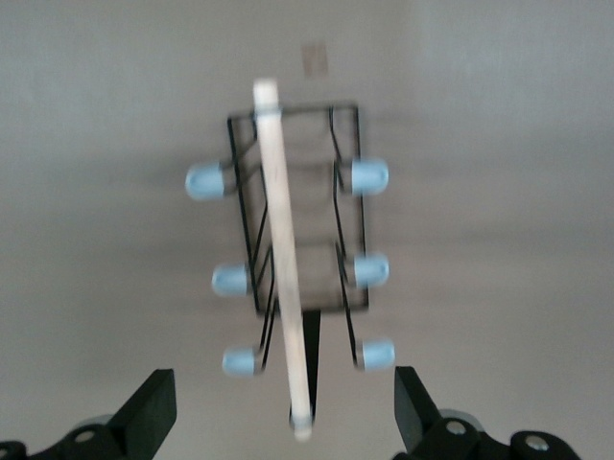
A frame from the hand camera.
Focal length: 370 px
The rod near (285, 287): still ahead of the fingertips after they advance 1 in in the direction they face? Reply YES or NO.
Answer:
YES
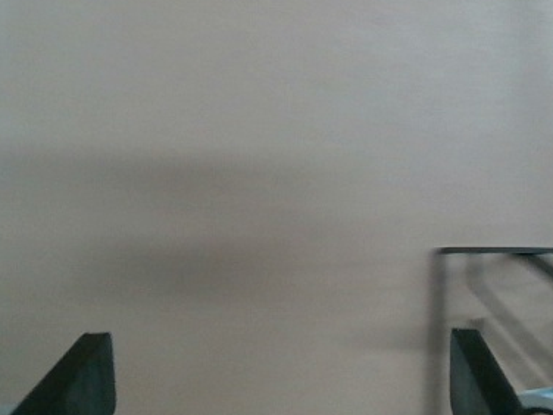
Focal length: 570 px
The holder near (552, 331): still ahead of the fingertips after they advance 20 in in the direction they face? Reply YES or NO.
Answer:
NO
